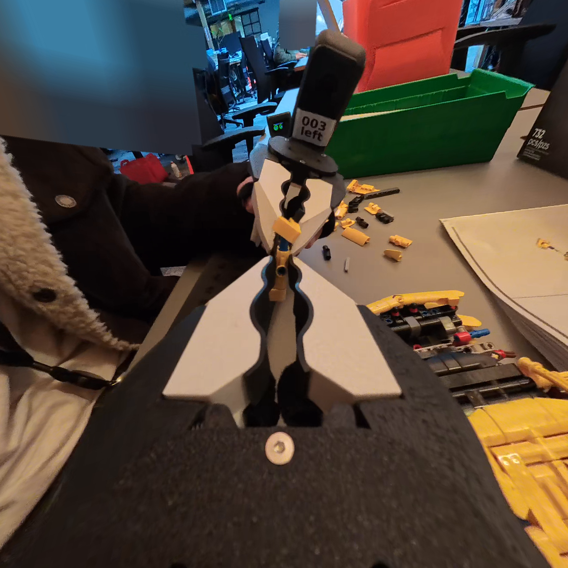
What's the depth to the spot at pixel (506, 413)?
11.2 centimetres.
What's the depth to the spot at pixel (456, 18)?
68.0 centimetres.
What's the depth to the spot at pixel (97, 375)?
25.0 centimetres.
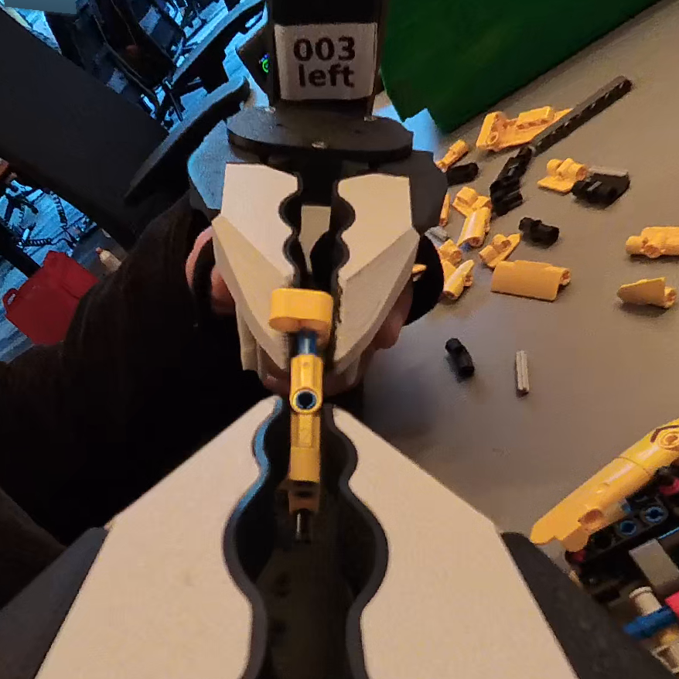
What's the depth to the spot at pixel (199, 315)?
32.3 centimetres.
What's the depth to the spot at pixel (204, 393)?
34.5 centimetres.
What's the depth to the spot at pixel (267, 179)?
22.8 centimetres.
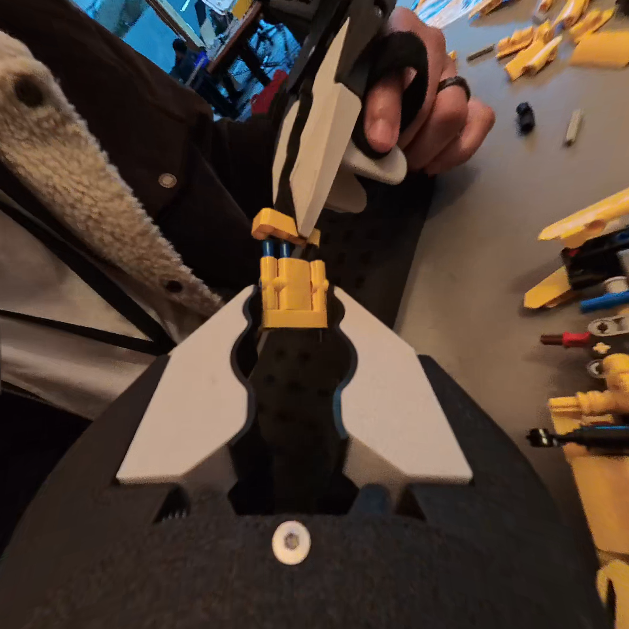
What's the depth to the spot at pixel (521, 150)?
22.1 centimetres.
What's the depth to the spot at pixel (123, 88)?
27.1 centimetres.
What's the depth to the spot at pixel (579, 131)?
20.1 centimetres.
